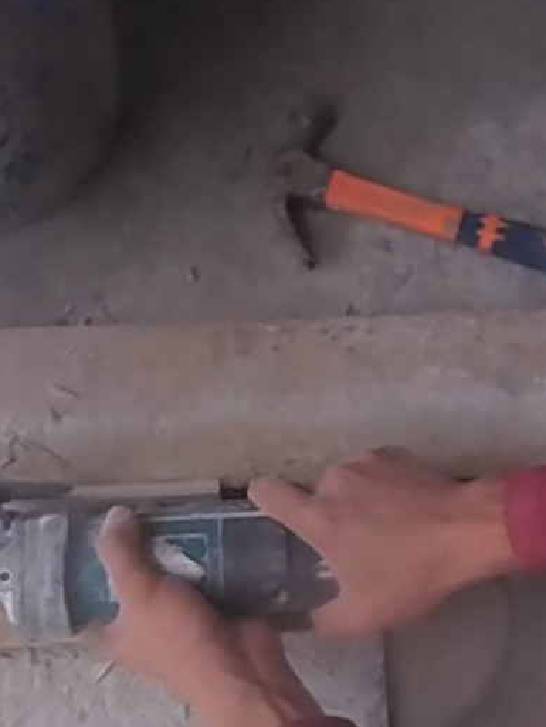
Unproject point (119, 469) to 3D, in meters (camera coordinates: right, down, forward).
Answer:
(-0.102, 0.071, 0.576)

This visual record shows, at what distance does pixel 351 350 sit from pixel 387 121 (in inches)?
9.01

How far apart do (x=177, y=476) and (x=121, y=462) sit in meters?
0.039

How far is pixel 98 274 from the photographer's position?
67.0cm

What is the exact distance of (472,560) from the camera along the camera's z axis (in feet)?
1.420

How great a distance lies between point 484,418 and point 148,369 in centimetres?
23.2

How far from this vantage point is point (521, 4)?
0.745 m

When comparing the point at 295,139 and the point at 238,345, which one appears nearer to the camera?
the point at 238,345

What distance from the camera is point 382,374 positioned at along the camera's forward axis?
584mm

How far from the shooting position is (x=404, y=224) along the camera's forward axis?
672 millimetres

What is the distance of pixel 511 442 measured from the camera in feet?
1.881

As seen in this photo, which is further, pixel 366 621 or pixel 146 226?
pixel 146 226

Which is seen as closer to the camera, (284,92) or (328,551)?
(328,551)

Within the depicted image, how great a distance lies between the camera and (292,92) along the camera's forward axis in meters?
0.716

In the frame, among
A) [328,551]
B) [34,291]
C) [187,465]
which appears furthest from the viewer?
[34,291]

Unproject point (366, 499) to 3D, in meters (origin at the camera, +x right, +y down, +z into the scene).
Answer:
(0.051, 0.074, 0.458)

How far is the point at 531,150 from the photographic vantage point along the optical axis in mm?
703

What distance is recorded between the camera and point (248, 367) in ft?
1.937

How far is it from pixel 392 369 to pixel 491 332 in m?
0.075

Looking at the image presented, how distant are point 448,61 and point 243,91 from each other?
17.6 centimetres

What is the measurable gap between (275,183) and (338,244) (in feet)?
0.221

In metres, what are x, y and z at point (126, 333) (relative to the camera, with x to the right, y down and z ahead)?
(-0.100, -0.020, 0.598)

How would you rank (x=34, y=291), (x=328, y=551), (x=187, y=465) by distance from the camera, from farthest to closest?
(x=34, y=291) > (x=187, y=465) > (x=328, y=551)
